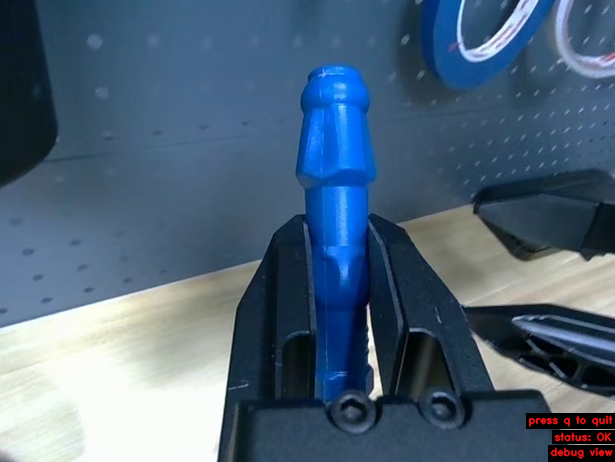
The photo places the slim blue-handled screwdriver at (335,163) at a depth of 5 inches.
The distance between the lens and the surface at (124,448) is 10 inches.
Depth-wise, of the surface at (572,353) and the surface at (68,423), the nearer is the surface at (572,353).
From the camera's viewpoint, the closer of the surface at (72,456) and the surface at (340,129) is the surface at (340,129).
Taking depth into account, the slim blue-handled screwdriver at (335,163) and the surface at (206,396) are 9 inches apart.
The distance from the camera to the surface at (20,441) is 10 inches.
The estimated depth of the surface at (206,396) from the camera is 11 inches.
